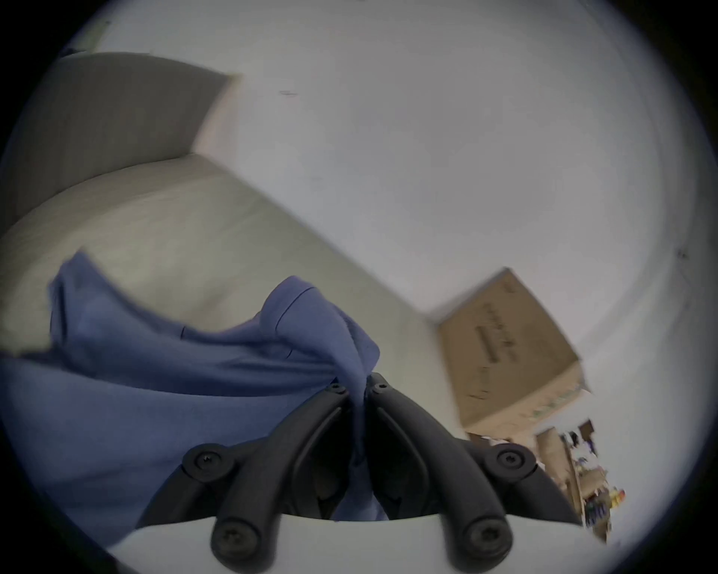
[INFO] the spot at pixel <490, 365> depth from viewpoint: 65.7 cm
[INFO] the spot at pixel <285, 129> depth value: 60.7 cm
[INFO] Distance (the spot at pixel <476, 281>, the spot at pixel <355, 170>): 77.9 cm
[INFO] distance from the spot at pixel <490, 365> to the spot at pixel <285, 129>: 114.9 cm
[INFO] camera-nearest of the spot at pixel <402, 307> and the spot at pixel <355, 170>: the spot at pixel <355, 170>
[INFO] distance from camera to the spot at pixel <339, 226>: 83.2 cm
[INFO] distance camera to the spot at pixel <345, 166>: 69.9 cm
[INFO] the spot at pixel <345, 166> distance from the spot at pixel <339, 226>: 23.8 cm
